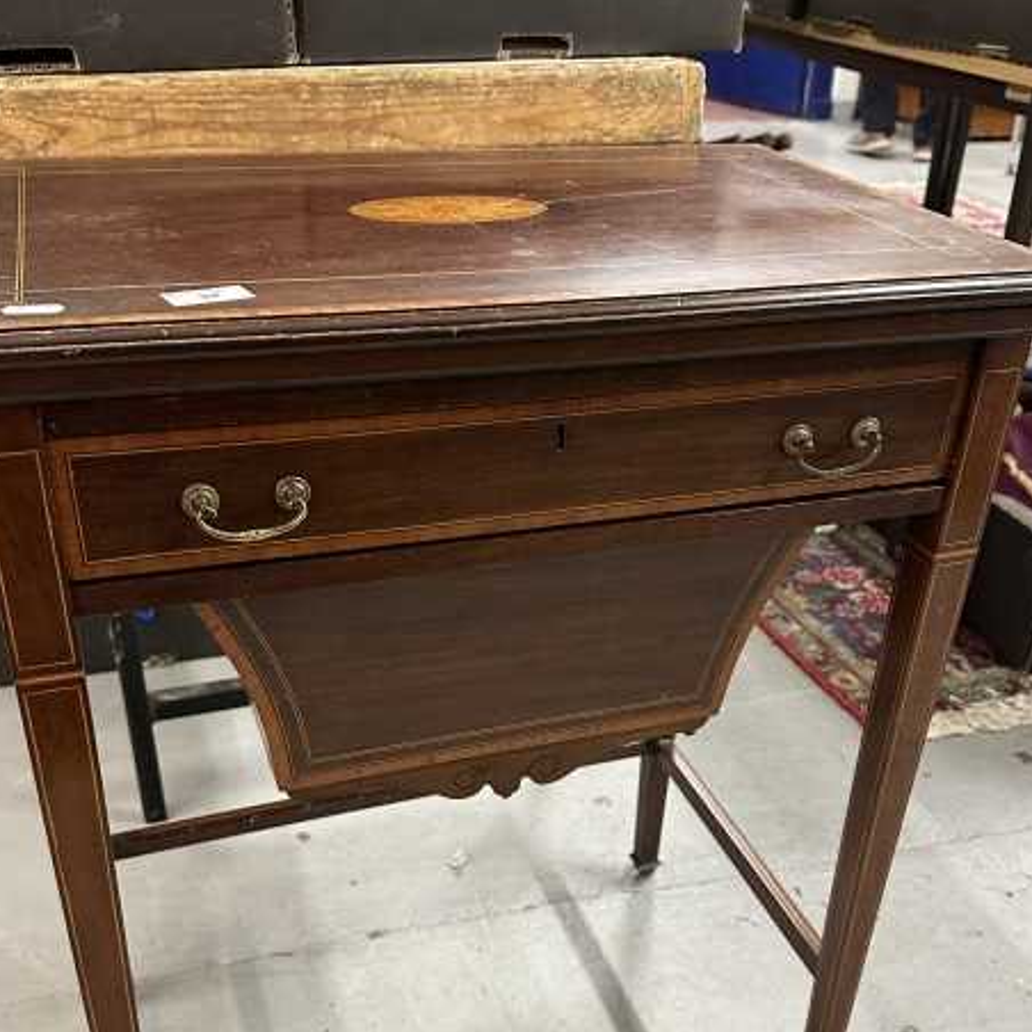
How far is the table drawer at column 485, row 471 from the mahogany games table at column 455, row 482, in mm? Format: JSON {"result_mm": 17}
Tell me the distance from the viewpoint to the surface at column 941, row 375. Answer in mm. Format: JSON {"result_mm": 1048}
From the camera, how far is the table drawer at column 485, row 471, in mm? Format: JSON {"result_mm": 978}
